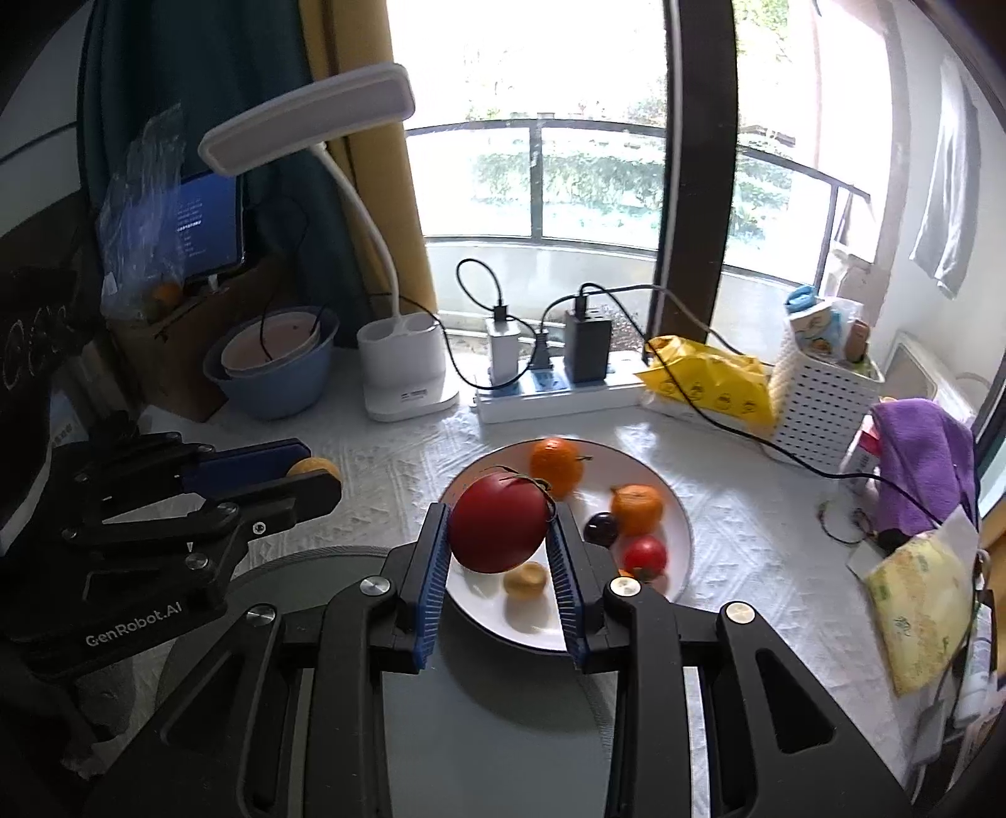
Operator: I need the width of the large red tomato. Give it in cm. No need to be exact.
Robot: 3 cm
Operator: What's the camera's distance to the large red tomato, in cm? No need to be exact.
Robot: 11 cm
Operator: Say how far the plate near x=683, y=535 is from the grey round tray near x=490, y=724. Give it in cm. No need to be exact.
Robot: 17 cm
